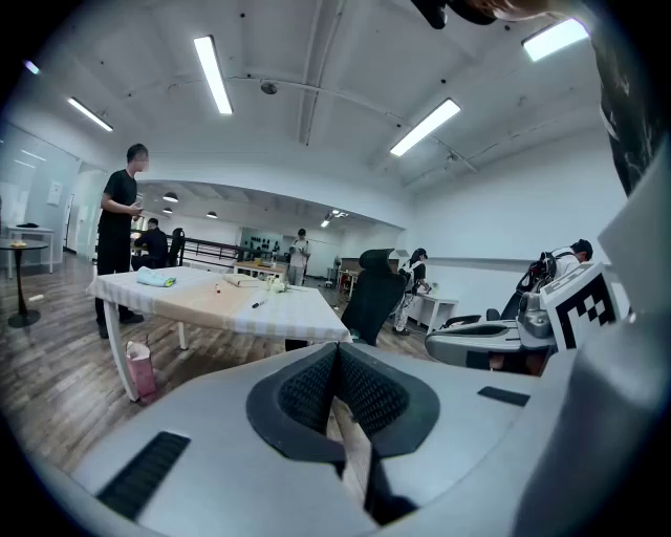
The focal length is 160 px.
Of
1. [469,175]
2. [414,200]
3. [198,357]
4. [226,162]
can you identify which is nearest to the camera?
[198,357]

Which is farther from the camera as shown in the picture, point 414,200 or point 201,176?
point 414,200

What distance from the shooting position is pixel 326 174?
3163mm

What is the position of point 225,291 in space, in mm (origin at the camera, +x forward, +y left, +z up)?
(758, 585, -127)

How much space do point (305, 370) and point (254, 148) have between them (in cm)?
404.7

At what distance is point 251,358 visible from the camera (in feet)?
4.254

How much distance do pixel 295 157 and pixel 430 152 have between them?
2.711 metres

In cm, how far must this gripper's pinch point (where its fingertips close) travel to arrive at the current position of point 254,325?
51.7

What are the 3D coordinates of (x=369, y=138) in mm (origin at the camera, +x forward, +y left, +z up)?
(2582, -702, 2542)

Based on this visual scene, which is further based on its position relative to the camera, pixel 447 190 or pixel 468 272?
pixel 447 190

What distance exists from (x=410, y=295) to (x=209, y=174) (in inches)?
182.95

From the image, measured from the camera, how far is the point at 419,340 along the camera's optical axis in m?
2.441

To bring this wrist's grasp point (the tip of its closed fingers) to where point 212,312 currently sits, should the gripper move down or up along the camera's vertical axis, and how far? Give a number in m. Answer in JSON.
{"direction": "down", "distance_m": 0.109}

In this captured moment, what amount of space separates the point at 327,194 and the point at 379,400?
11.621 ft

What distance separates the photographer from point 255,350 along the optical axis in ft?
4.694

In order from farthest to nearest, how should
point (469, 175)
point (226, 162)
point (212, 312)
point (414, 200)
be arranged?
point (414, 200)
point (226, 162)
point (469, 175)
point (212, 312)

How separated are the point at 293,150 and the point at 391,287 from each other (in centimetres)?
352.6

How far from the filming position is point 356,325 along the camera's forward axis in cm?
111.6

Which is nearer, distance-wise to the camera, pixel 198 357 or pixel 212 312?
pixel 212 312

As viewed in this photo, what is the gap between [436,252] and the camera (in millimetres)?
2949

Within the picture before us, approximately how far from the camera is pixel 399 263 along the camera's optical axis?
396.7 cm

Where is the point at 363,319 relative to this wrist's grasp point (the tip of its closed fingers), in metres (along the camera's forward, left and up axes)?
(0.972, -0.199, -0.314)

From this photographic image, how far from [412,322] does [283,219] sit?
5056mm

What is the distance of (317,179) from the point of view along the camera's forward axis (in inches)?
122.86

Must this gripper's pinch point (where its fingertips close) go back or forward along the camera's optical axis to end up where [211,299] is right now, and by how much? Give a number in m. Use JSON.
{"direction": "forward", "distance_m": 0.483}

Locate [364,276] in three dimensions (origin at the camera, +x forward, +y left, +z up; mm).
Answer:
(1280, -248, -72)

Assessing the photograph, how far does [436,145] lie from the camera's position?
2.055 meters
